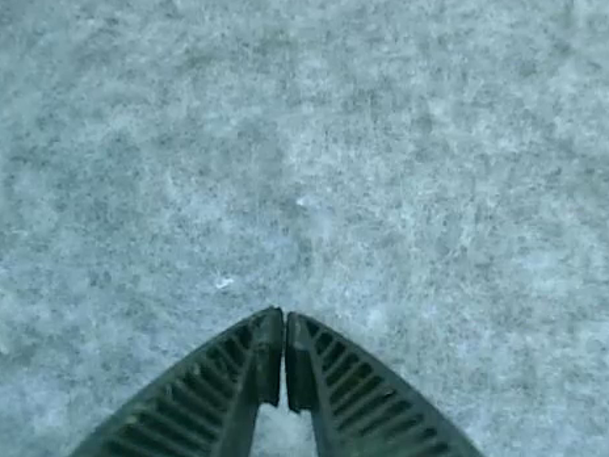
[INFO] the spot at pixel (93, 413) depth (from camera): 5.8 in
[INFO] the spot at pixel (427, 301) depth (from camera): 5.8 in
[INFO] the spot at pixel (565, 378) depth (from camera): 5.5 in
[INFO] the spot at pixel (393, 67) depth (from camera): 6.5 in
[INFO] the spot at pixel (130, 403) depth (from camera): 3.8 in
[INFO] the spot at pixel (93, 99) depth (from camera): 6.7 in
